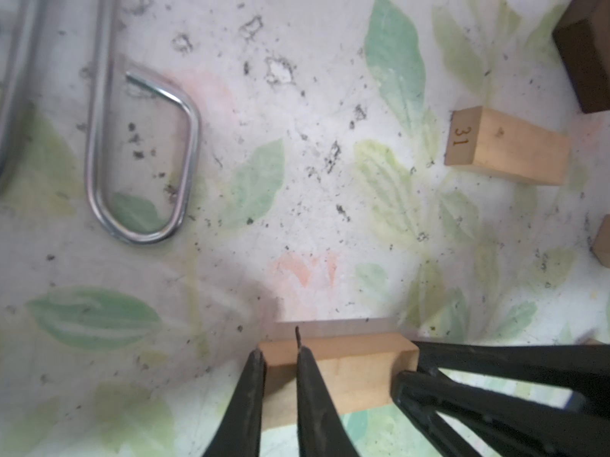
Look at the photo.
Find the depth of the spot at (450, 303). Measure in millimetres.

153 mm

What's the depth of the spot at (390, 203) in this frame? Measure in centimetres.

12.4 cm

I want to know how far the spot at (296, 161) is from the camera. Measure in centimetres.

10.1 cm

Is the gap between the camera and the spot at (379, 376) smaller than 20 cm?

yes

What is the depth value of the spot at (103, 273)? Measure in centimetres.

7.8 cm

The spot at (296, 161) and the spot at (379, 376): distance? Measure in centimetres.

9.3 cm

